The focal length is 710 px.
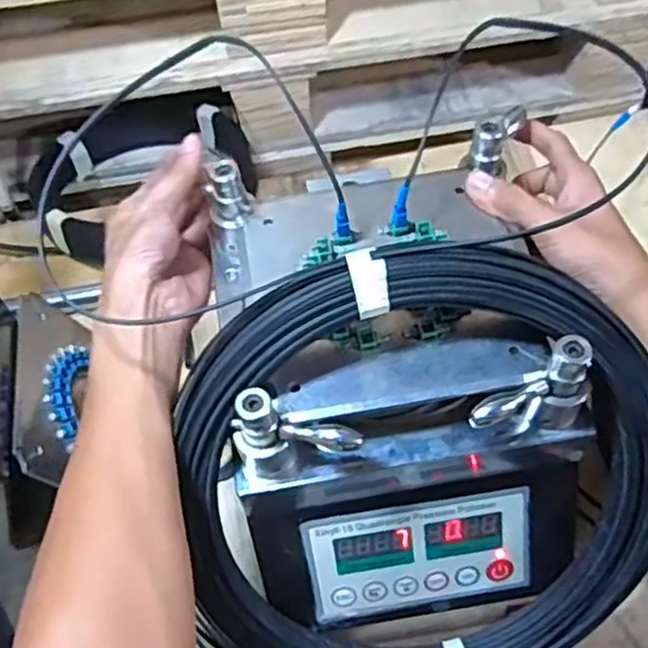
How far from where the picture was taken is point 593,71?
39.89 inches

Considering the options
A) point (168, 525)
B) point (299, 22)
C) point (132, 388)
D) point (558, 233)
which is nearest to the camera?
point (168, 525)

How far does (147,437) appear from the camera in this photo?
0.380m

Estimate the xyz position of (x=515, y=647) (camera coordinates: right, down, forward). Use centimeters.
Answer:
(13.3, 22.7, 47.2)

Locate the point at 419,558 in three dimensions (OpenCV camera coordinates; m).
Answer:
(0.066, 0.164, 0.476)

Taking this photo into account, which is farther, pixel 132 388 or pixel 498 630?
pixel 498 630

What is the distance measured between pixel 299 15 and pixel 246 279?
50.4cm

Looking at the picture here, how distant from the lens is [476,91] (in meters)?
1.031

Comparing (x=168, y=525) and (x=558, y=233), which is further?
(x=558, y=233)

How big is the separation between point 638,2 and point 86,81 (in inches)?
26.58

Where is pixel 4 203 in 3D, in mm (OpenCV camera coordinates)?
(-383, -138, 882)

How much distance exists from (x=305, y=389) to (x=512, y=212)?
181mm

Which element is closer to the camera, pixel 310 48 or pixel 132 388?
pixel 132 388

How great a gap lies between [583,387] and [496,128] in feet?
0.598

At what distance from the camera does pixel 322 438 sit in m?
0.395

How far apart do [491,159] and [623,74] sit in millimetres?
620

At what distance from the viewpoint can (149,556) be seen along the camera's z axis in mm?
329

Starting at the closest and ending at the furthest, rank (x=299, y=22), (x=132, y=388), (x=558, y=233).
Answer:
1. (x=132, y=388)
2. (x=558, y=233)
3. (x=299, y=22)

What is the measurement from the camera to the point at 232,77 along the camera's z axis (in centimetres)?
90.7

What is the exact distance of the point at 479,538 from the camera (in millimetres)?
474

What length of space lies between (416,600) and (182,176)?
335 mm

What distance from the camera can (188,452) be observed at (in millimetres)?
402

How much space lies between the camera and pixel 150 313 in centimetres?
44.3
